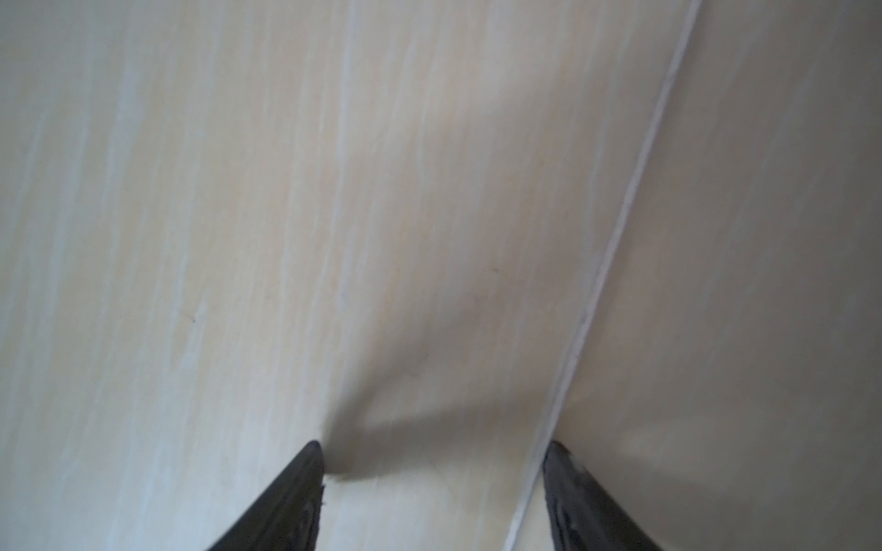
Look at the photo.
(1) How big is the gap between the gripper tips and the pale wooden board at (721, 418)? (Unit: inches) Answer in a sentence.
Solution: Right now, the pale wooden board at (721, 418) is 3.4 inches from the gripper tips.
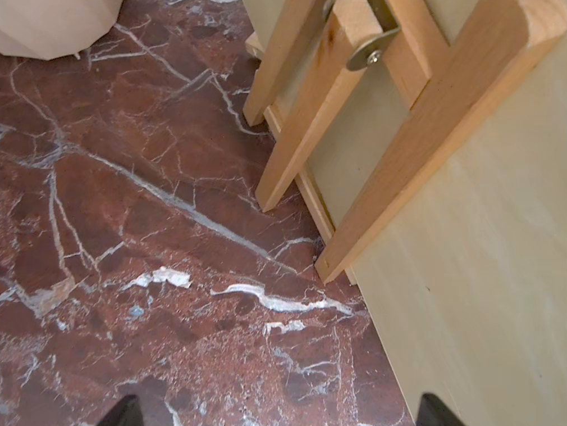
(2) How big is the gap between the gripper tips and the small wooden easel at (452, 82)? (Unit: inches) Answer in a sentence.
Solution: Right now, the small wooden easel at (452, 82) is 4.1 inches from the gripper tips.
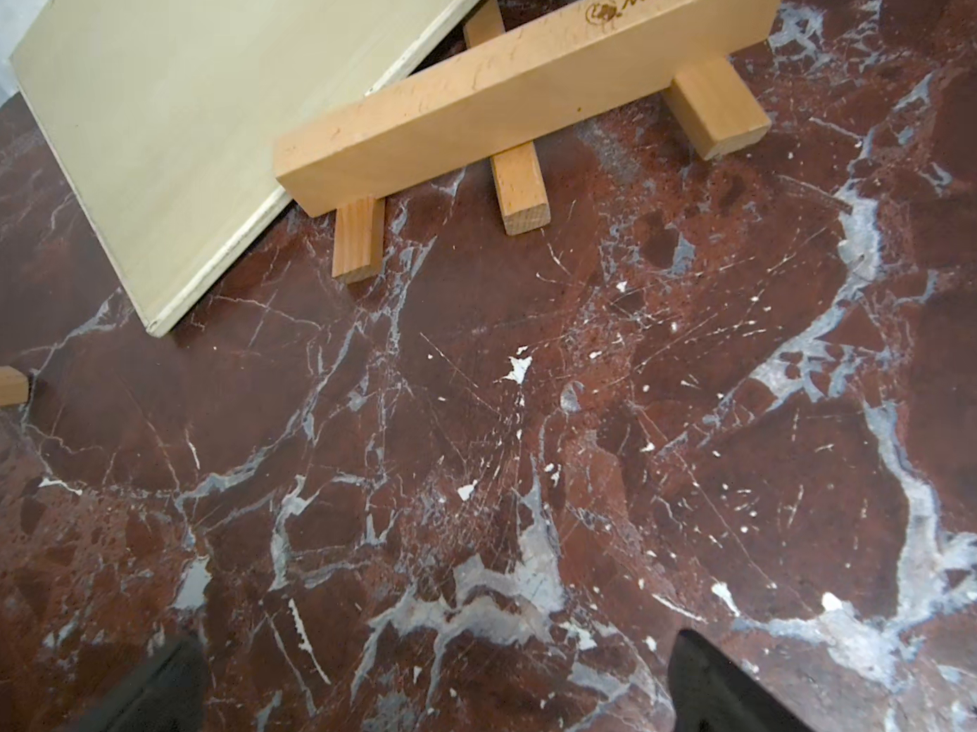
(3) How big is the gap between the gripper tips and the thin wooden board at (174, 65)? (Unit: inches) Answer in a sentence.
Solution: Right now, the thin wooden board at (174, 65) is 12.7 inches from the gripper tips.
